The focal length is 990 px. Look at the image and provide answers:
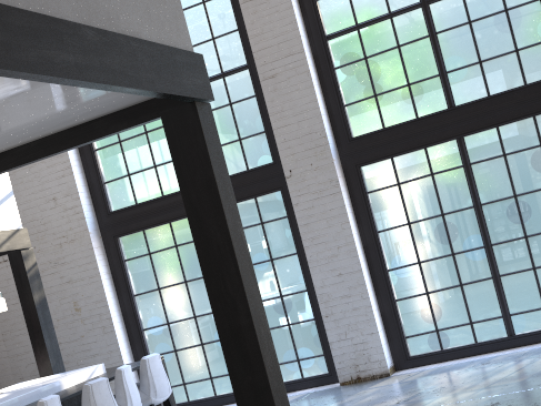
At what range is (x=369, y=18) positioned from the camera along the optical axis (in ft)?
34.6

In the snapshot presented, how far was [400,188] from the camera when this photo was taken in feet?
34.4

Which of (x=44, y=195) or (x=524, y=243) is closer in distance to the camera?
(x=524, y=243)

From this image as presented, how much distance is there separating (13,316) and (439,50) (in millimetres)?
5809

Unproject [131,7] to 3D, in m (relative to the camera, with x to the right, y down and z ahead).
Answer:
(-0.50, -0.70, 3.56)

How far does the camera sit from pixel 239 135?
1104 cm

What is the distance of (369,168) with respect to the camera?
34.7 feet

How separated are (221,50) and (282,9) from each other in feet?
3.07

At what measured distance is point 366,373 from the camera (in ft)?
33.9

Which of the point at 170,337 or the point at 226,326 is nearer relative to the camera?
the point at 226,326

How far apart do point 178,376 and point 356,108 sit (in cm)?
370

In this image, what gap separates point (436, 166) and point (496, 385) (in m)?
2.78

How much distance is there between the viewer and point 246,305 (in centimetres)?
382

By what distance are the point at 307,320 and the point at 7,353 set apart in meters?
3.79

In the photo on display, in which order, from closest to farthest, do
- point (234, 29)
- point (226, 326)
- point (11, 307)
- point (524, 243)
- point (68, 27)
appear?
point (68, 27)
point (226, 326)
point (524, 243)
point (234, 29)
point (11, 307)

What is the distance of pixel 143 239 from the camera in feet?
37.7

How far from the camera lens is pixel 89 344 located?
1142 cm

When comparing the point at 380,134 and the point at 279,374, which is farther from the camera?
the point at 380,134

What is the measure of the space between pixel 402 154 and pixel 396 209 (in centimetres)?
57

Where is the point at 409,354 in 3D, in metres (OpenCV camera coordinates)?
(1.46, 1.61, 10.48)

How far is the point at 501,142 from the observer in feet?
33.3

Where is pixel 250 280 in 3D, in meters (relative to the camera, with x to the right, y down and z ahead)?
(-0.08, 0.31, 3.90)

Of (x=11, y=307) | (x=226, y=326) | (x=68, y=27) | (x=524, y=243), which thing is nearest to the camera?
(x=68, y=27)
